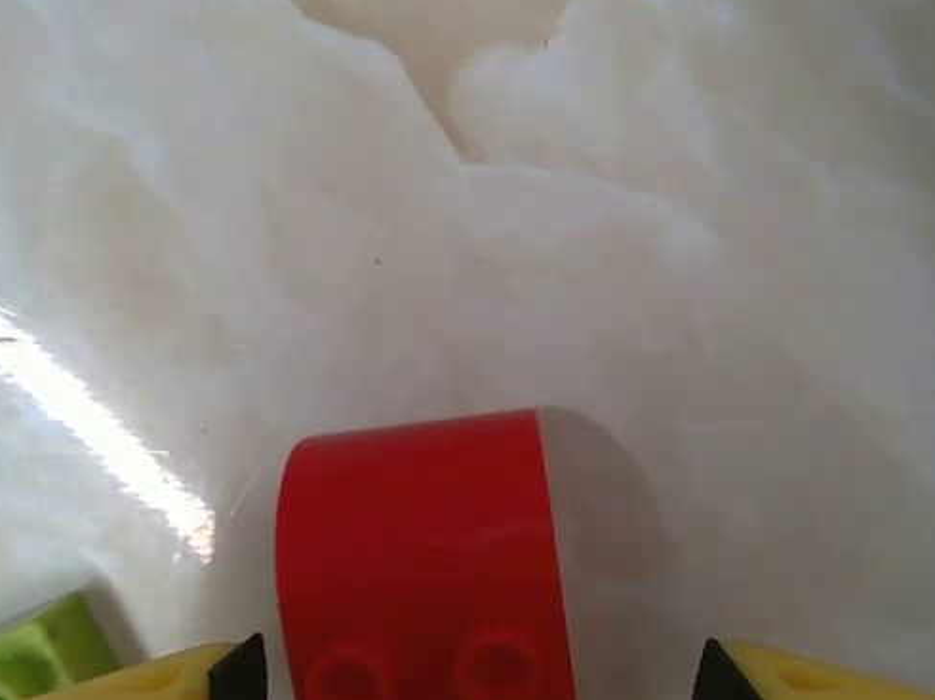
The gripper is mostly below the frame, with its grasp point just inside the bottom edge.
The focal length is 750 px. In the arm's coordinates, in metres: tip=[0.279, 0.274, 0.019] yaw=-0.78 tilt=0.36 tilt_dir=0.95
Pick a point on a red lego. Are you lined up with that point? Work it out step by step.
Red lego: pixel (417, 560)
Going straight down, the gripper lands at: (479, 680)
Error right in the picture ≈ -0.005 m
Error up in the picture ≈ 0.021 m
Picture right, in the arm's axes = (cos(yaw), sin(yaw)) = (cos(-0.78), sin(-0.78)) = (0.711, -0.703)
Picture up, in the arm's axes = (-sin(yaw), cos(yaw)) = (0.703, 0.711)
Move = error right × picture right + error up × picture up = -0.005 × (0.711, -0.703) + 0.021 × (0.703, 0.711) = (0.011, 0.018) m
Goal = tip + move = (0.279, 0.274) + (0.011, 0.018) = (0.290, 0.292) m
Length of the move = √(0.011² + 0.018²) = 0.021 m
Lined up (within 0.02 m)? 0.021 ≥ 0.02, so no
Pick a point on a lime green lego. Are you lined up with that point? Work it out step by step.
Lime green lego: pixel (52, 647)
Going straight down, the gripper lands at: (479, 680)
Error right in the picture ≈ -0.055 m
Error up in the picture ≈ 0.003 m
Picture right, in the arm's axes = (cos(yaw), sin(yaw)) = (cos(-0.78), sin(-0.78)) = (0.711, -0.703)
Picture up, in the arm's axes = (-sin(yaw), cos(yaw)) = (0.703, 0.711)
Move = error right × picture right + error up × picture up = -0.055 × (0.711, -0.703) + 0.003 × (0.703, 0.711) = (-0.037, 0.041) m
Goal = tip + move = (0.279, 0.274) + (-0.037, 0.041) = (0.242, 0.315) m
Length of the move = √((-0.037)² + 0.041²) = 0.055 m
Lined up (within 0.02 m)? 0.055 ≥ 0.02, so no
